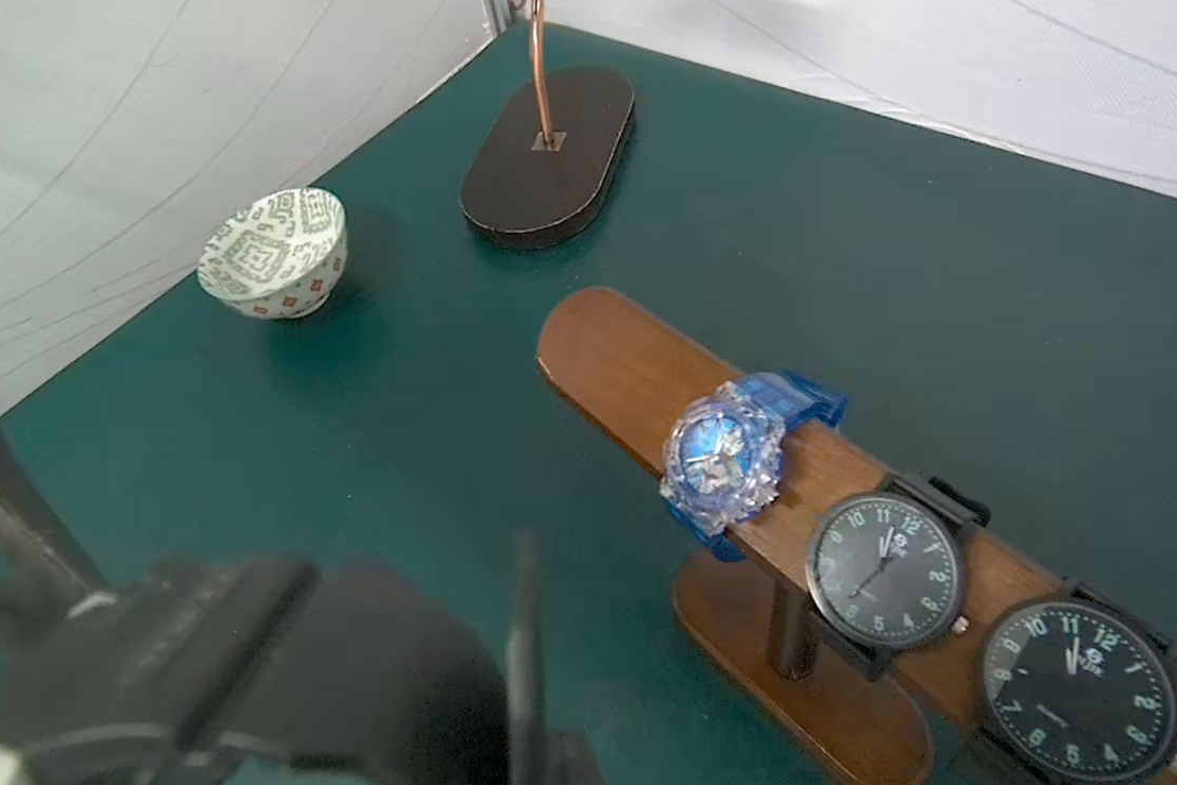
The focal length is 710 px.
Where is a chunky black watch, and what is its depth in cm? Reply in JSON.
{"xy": [1080, 692], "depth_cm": 17.2}
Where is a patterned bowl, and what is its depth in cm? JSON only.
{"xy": [273, 258], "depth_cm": 58.4}
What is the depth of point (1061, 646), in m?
0.178
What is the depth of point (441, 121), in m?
0.724
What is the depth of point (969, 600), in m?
0.191
